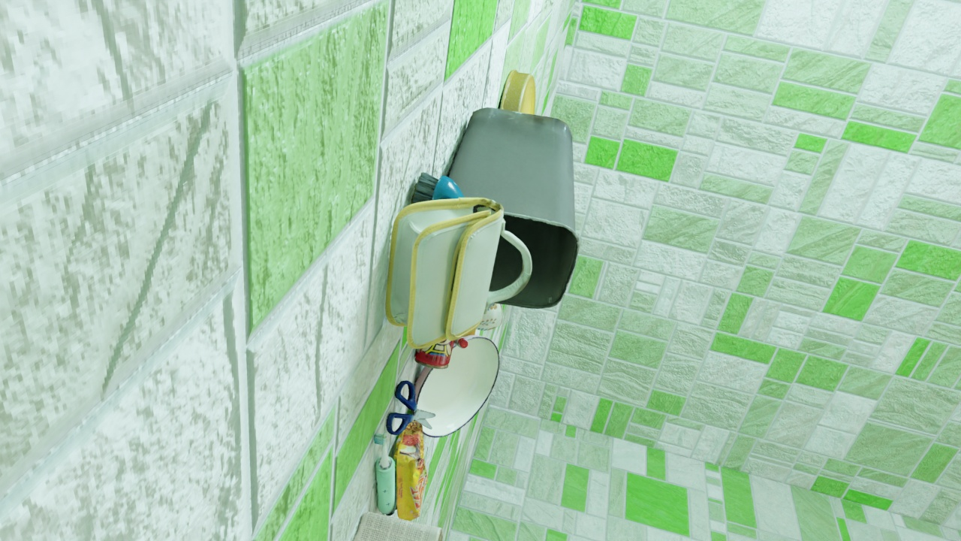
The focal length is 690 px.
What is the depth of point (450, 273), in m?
0.73
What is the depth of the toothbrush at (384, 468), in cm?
96.5
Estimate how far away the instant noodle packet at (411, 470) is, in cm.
106.7
